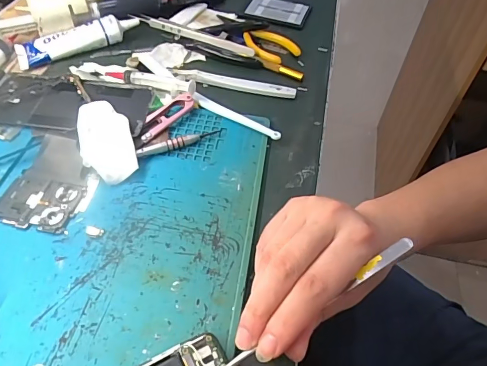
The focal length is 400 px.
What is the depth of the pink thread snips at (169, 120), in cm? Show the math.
Endpoints: (140, 137), (193, 97)
Actual span ≈ 6.1 cm
Apparent span = √((193 - 140)² + (137 - 97)²) = 66 px
Distance = focal length × actual span / apparent span = 400 × 6.1 / 66 = 37.0 cm
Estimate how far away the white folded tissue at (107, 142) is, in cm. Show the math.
Endpoints: (95, 101), (115, 185)
Actual span ≈ 7.4 cm
Apparent span = √((115 - 95)² + (185 - 101)²) = 86 px
Distance = focal length × actual span / apparent span = 400 × 7.4 / 86 = 34.4 cm
